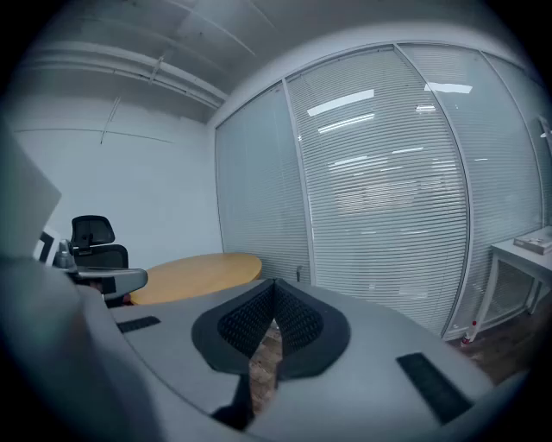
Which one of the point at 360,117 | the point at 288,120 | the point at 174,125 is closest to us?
the point at 360,117

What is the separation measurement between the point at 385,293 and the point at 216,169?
1.89 metres

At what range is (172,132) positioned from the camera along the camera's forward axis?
1162 mm

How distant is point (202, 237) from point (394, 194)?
1.68 meters

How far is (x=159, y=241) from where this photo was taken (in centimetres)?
100.0

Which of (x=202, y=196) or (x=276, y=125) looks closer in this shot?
(x=276, y=125)

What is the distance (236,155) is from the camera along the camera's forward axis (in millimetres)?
1209

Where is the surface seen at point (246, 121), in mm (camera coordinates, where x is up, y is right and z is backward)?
(997, -319, -1135)

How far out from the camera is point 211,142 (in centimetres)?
146.2

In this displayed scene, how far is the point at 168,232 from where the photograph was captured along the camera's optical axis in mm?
1078

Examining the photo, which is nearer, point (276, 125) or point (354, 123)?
point (354, 123)

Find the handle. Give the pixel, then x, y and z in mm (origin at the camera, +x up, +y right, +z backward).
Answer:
[298, 273], at (-385, 151, -870)

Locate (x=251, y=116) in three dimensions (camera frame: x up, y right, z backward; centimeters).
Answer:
(101.7, -25.9, -109.8)

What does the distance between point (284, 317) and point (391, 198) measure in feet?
2.62

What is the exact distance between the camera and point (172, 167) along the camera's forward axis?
116.1 centimetres

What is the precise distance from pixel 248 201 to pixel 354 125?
0.98 meters

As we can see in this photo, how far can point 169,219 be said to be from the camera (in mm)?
1099

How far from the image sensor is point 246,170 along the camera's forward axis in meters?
1.14
